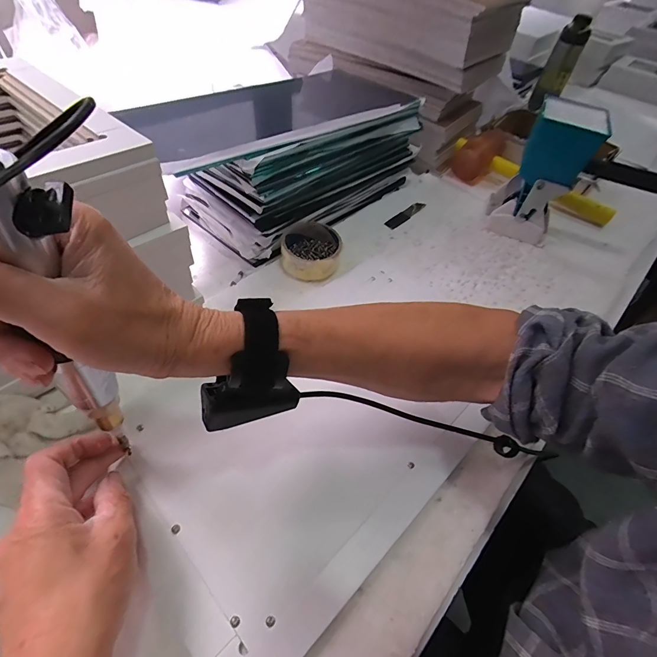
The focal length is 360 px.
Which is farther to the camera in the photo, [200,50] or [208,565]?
[200,50]

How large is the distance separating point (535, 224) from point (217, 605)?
0.663 metres

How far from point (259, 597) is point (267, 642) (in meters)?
0.027

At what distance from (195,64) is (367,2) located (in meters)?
0.365

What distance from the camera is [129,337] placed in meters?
0.177

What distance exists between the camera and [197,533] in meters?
0.288

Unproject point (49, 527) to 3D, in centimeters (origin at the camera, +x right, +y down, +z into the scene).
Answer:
(-16.7, 12.0, 21.8)

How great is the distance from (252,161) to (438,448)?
382 millimetres

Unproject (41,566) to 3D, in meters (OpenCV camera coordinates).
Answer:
(-0.162, 0.135, 0.206)

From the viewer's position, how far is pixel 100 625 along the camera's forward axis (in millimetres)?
200

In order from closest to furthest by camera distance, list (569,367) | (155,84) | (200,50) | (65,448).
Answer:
1. (569,367)
2. (65,448)
3. (155,84)
4. (200,50)

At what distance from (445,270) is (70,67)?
777mm

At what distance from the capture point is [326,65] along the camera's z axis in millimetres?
672

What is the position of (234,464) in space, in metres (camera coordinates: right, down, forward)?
(-0.082, 0.120, 0.320)

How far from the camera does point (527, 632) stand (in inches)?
11.03

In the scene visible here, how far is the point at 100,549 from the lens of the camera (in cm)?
22.2

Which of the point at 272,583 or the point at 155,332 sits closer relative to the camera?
the point at 155,332

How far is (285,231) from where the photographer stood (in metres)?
0.523

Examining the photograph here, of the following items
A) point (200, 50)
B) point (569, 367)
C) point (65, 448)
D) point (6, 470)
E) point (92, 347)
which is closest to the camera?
point (92, 347)

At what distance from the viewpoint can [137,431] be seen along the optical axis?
33.6 cm

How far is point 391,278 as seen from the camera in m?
0.515

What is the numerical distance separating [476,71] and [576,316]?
0.747 metres

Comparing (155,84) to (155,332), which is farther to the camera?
(155,84)
